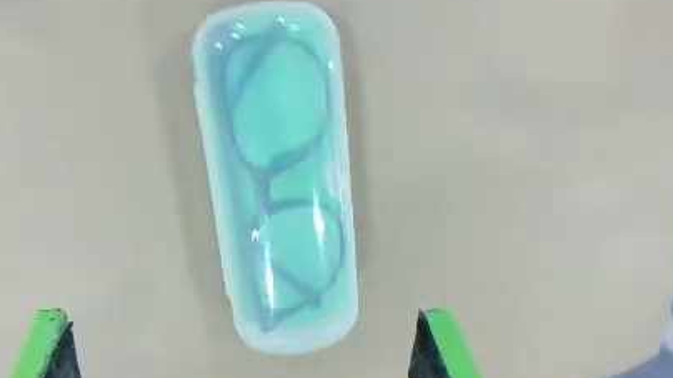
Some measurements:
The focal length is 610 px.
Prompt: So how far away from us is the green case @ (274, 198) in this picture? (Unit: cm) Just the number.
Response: 26.2

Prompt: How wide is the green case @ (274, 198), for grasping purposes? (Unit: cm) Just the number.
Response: 6.2

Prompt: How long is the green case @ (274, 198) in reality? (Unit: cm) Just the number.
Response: 16.4

